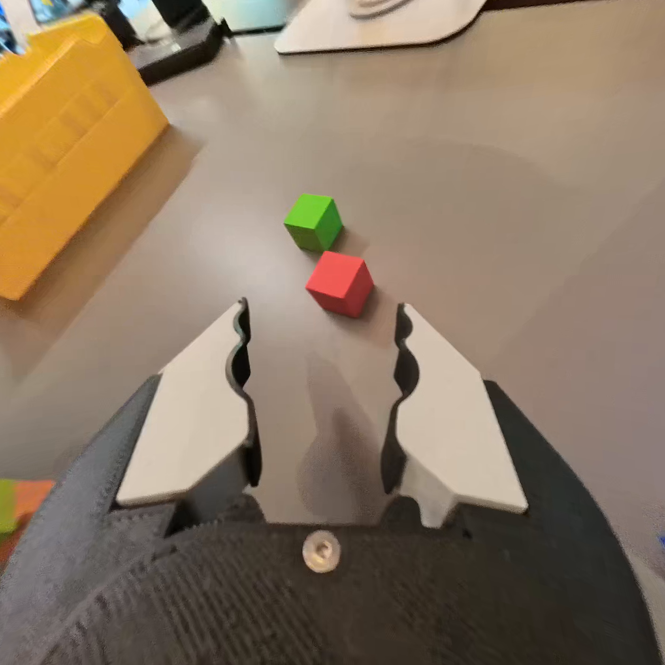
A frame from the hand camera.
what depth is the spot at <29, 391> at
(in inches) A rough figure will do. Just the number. 10
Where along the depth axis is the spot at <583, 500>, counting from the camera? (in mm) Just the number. 62
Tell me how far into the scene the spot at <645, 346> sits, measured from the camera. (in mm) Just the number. 135
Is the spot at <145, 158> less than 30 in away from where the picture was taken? Yes.
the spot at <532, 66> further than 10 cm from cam Yes.
